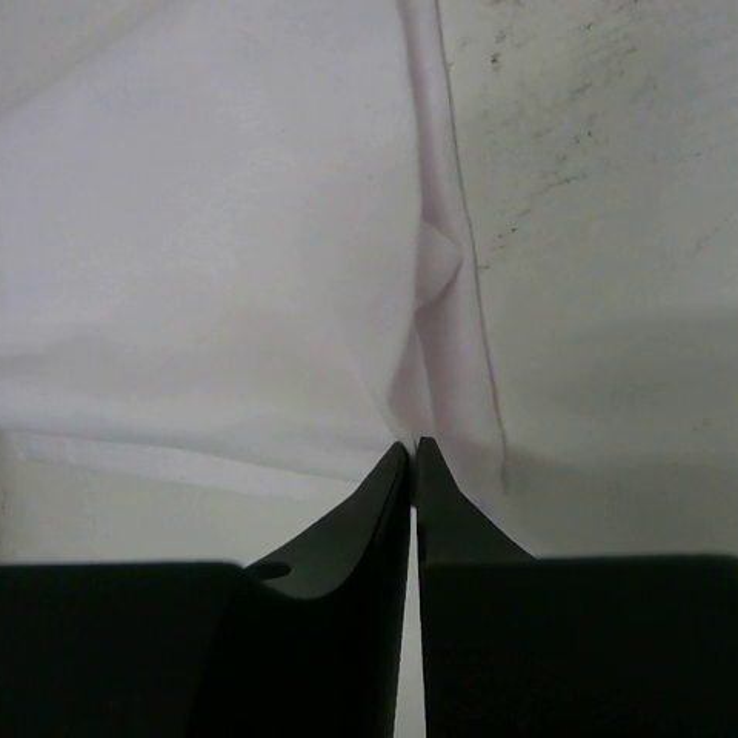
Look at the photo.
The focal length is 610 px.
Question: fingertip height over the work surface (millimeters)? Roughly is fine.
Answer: 24 mm.

